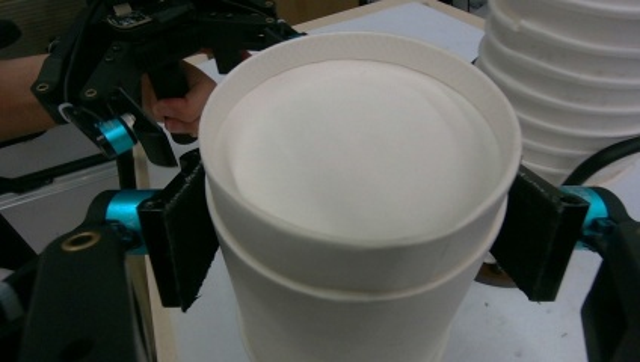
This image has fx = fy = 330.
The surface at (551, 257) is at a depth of 74 millimeters.
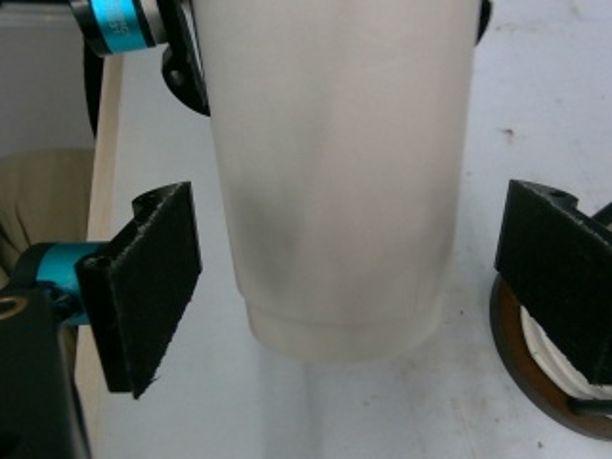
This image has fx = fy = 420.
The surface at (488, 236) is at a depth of 243 millimeters.
